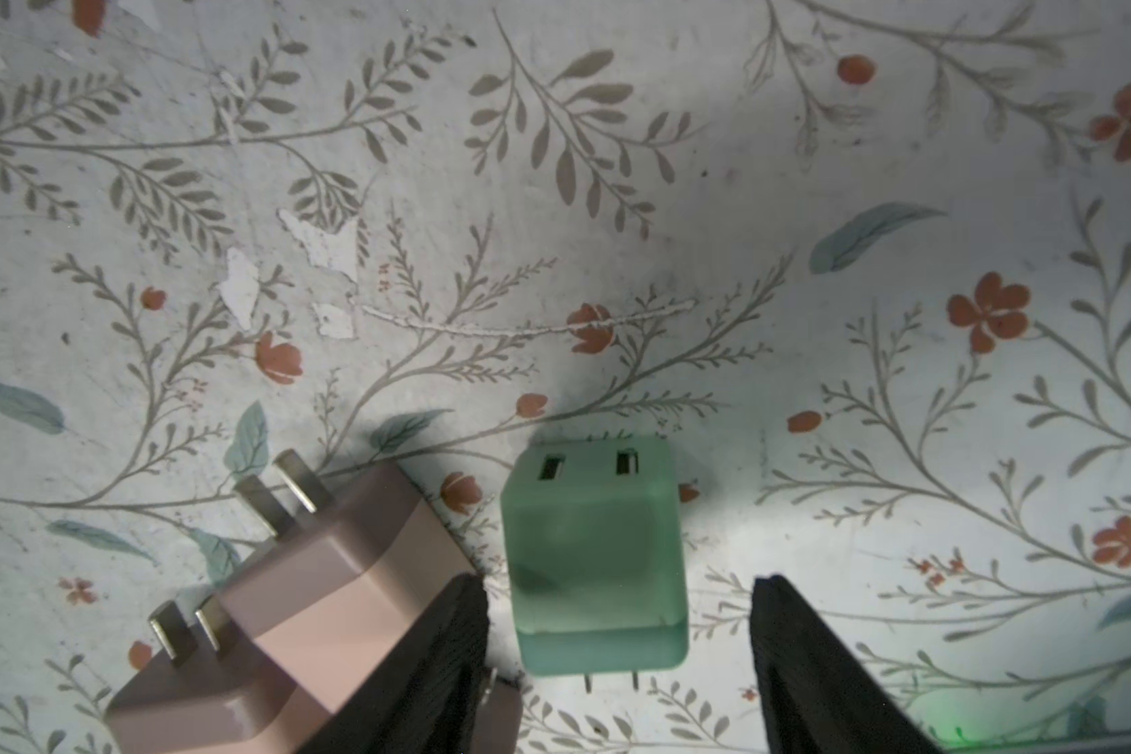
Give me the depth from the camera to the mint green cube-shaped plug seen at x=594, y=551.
Around 10.0 cm.
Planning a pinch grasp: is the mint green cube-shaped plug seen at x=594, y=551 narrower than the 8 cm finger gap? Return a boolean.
True
